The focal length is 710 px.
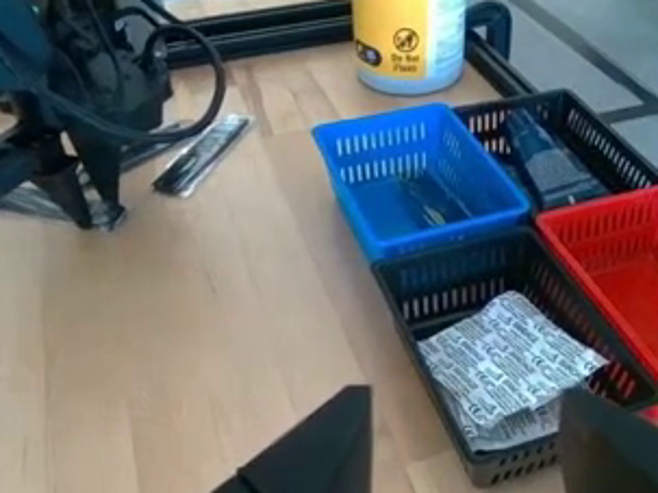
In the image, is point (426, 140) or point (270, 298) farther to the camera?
point (426, 140)

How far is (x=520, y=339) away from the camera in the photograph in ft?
1.346

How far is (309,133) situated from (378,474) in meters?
0.362

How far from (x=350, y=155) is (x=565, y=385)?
26.3cm

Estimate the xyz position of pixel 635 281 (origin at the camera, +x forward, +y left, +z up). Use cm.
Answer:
(47.5, -21.6, -2.4)

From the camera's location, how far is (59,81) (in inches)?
17.89

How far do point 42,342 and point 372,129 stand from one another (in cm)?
27.9

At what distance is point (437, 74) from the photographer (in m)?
0.690

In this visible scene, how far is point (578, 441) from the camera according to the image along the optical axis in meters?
0.092

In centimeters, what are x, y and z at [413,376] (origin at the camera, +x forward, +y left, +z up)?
(43.1, -5.4, -8.1)

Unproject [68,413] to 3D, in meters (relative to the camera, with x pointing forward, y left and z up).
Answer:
(0.430, 0.153, -0.100)

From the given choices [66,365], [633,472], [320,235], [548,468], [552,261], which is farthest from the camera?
[320,235]

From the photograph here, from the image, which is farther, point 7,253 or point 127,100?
point 7,253

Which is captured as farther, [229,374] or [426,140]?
[426,140]

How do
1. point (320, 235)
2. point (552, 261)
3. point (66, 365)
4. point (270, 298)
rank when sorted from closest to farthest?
point (552, 261)
point (66, 365)
point (270, 298)
point (320, 235)

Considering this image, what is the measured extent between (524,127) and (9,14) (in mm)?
353

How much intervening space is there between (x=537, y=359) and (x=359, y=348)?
0.117 m

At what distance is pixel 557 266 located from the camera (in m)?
0.424

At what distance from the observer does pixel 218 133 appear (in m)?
0.662

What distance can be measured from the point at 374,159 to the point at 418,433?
245 millimetres

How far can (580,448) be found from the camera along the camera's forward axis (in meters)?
0.090

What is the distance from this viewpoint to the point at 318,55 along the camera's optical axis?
2.559 feet

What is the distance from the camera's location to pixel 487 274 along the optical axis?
0.460 m
